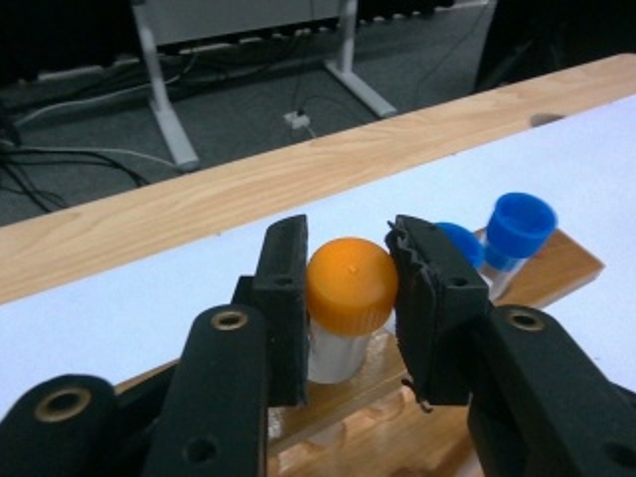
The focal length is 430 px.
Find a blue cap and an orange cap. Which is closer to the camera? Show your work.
Blue cap: at (521, 223), depth ~ 11.4 cm
Orange cap: at (352, 275), depth ~ 9.0 cm
Depths: 9.0 < 11.4
Answer: orange cap
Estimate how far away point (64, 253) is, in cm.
28.8
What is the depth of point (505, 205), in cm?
11.7
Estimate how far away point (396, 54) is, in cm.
196.6
